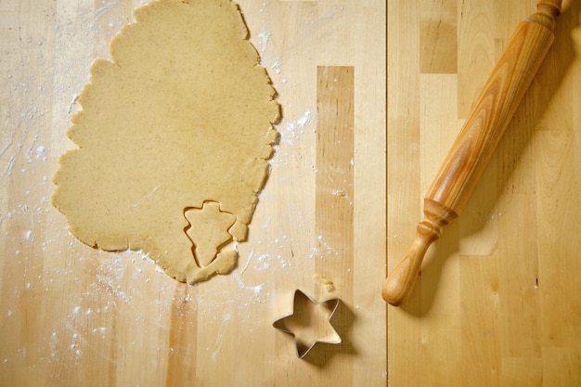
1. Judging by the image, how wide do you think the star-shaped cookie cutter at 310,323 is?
6.0 cm
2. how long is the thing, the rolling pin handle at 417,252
11.1 cm
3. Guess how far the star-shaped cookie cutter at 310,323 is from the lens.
68.2 cm
